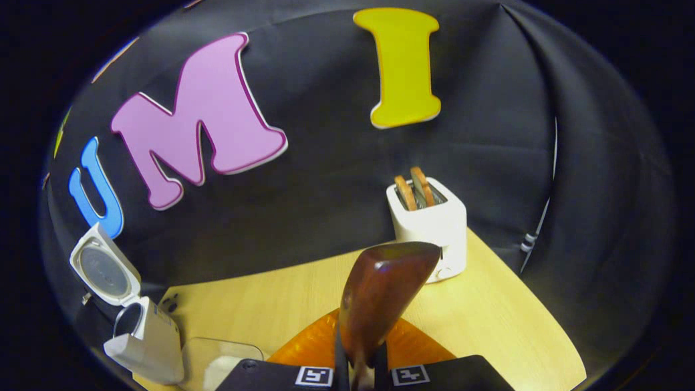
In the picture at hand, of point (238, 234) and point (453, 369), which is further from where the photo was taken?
point (238, 234)

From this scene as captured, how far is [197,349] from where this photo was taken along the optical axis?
0.760 ft

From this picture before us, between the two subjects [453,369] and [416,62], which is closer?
[453,369]

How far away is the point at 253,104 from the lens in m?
0.331

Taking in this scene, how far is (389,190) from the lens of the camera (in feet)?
1.655

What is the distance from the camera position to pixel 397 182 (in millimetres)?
458

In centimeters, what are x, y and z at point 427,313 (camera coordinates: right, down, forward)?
(14.8, 24.1, 32.0)

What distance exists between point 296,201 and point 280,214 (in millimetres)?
54

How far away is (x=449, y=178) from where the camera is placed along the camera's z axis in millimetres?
505

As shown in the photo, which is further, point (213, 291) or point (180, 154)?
point (213, 291)

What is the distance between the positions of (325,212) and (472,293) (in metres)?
0.381

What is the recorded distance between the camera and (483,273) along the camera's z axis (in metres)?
0.353

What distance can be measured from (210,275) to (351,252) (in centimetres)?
46.9

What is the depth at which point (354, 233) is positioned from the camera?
55.5 centimetres

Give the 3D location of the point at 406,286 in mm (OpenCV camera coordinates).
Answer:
(21, 37, 69)

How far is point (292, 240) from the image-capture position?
0.531m

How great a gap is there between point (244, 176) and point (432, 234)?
1.256ft
